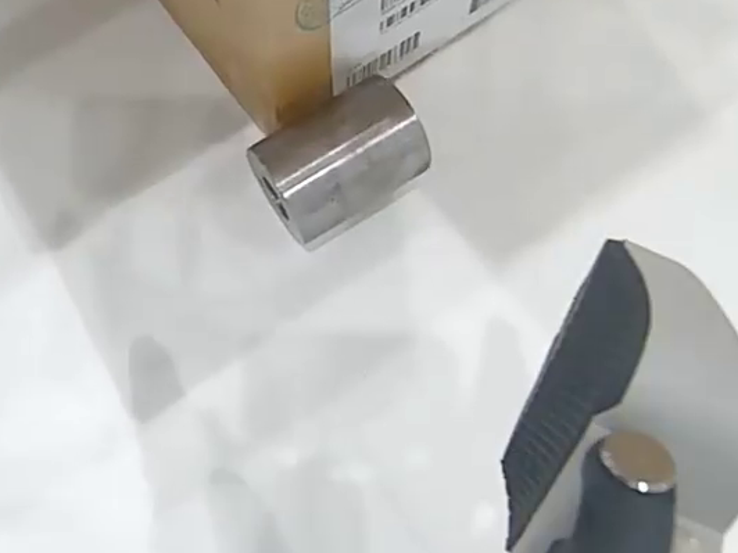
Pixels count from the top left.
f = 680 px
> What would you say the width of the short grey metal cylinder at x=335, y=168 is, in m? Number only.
0.040
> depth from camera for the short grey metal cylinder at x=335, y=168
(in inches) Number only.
8.8
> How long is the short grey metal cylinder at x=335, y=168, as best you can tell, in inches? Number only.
2.3
